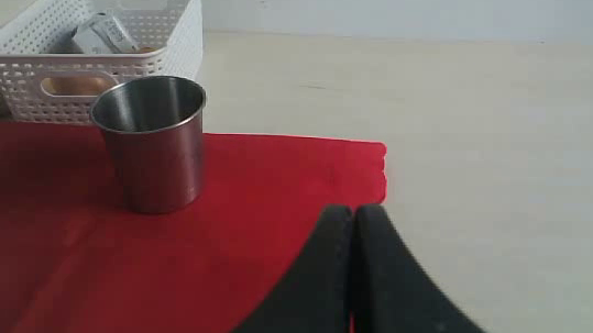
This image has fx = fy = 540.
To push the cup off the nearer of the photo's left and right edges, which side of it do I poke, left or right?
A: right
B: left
A: right
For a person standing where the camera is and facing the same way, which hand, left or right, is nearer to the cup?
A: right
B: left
B: left
